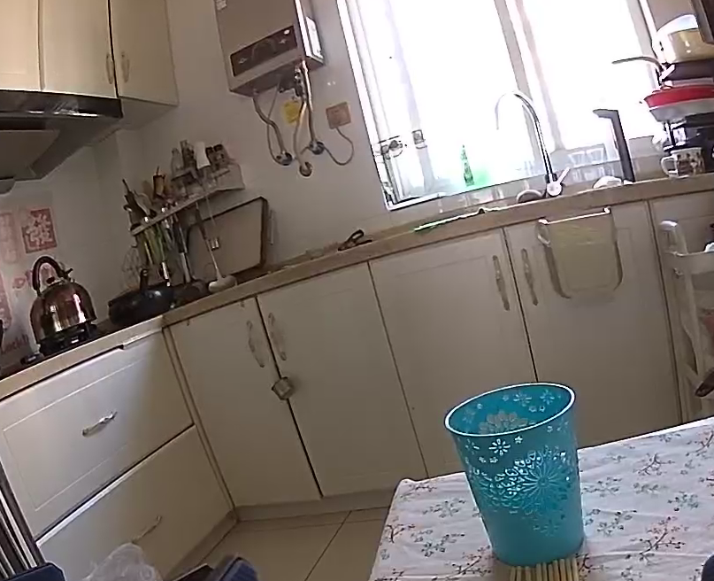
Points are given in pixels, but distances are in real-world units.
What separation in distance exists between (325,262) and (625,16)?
1390 mm

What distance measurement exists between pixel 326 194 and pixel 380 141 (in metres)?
0.281

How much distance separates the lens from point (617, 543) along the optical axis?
1.496 ft

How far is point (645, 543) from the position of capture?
43.6cm

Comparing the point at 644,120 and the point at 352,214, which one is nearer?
the point at 644,120

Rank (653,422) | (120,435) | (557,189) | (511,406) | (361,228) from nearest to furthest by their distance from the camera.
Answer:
(511,406) < (653,422) < (120,435) < (557,189) < (361,228)

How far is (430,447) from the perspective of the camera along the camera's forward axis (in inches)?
58.96

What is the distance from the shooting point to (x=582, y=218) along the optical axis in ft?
3.720

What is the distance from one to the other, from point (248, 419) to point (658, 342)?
1.241 metres

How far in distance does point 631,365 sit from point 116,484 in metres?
1.443

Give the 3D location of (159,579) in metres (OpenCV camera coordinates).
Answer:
(-0.481, 0.609, 1.051)

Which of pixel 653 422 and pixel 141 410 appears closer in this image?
pixel 653 422

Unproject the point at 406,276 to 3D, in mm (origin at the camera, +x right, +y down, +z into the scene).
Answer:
(130, -36, 1441)

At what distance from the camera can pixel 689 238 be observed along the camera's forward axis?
1152mm

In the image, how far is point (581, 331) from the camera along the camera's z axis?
4.247ft

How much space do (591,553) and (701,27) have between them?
149.1cm

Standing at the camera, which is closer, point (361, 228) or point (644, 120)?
point (644, 120)

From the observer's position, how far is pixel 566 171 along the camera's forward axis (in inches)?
66.23

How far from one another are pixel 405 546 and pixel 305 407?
1.050 m

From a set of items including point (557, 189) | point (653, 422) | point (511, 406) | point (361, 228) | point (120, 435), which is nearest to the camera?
point (511, 406)

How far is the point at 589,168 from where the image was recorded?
64.99 inches

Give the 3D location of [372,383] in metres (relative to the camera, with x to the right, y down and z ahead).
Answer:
(0.042, 0.262, 1.524)

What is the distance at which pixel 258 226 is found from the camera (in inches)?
82.57
